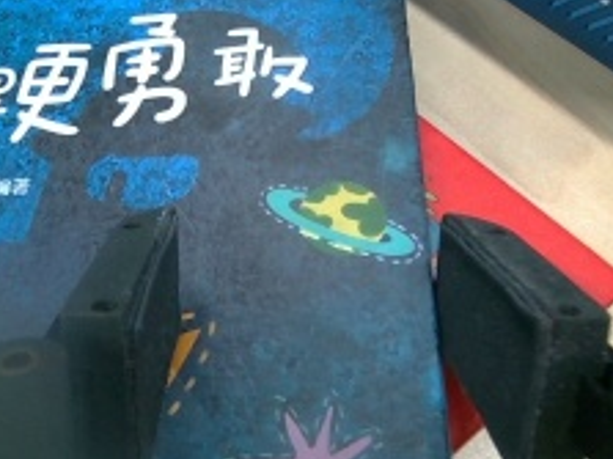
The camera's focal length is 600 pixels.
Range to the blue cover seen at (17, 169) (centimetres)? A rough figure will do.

12

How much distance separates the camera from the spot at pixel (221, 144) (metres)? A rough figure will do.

0.11

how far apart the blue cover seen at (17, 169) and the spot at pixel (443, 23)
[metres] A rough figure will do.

0.14

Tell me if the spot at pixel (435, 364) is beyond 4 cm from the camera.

yes

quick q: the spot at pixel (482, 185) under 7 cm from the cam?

no

